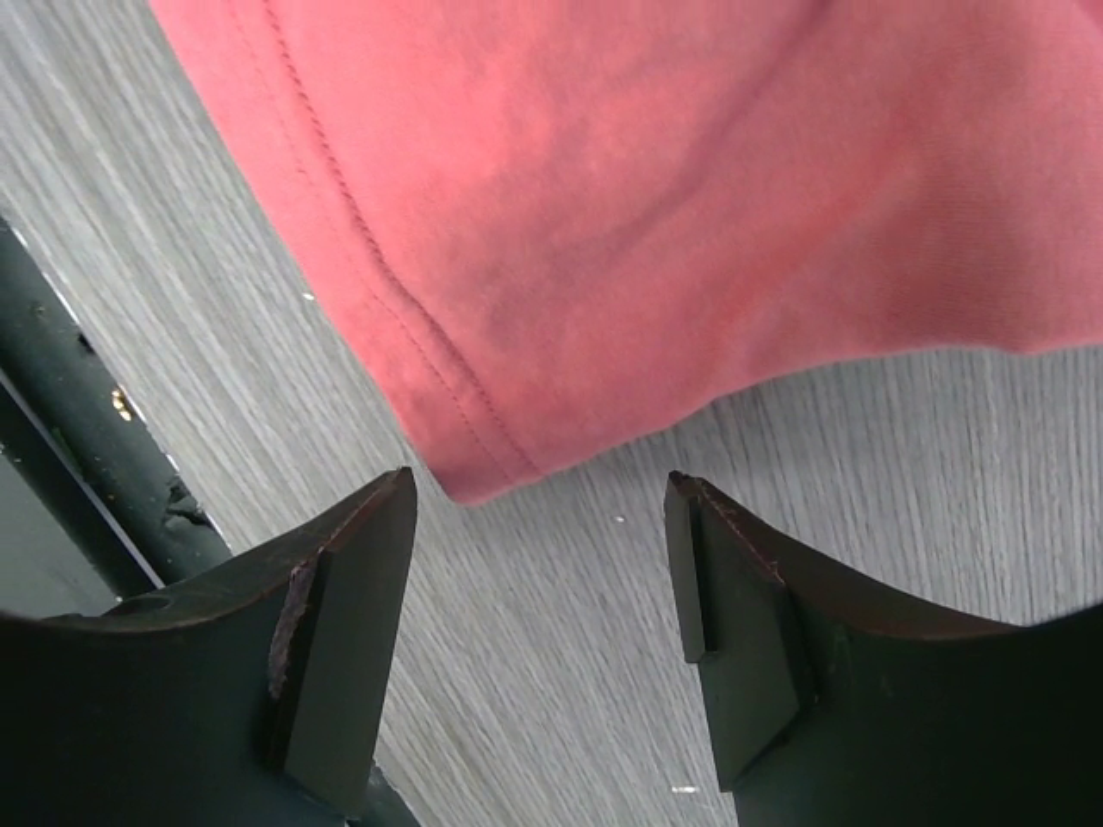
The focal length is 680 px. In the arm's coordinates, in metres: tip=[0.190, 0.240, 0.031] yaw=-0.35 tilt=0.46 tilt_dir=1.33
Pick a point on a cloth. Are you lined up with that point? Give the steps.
Cloth: at (576, 219)
Going straight down, the gripper lands at: (543, 482)
Error right in the image ≈ 0.006 m
Error up in the image ≈ 0.060 m
Image right, in the arm's axes = (cos(yaw), sin(yaw)) = (cos(-0.35), sin(-0.35)) = (0.939, -0.343)
Image up, in the arm's axes = (-sin(yaw), cos(yaw)) = (0.343, 0.939)
Move = error right · image right + error up · image up = 0.006 · (0.939, -0.343) + 0.060 · (0.343, 0.939) = (0.026, 0.054) m
Goal = tip + move = (0.190, 0.240) + (0.026, 0.054) = (0.216, 0.294) m
Distance to move = √(0.026² + 0.054²) = 0.060 m
Lined up (within 0.02 m)? 0.060 ≥ 0.02, so no
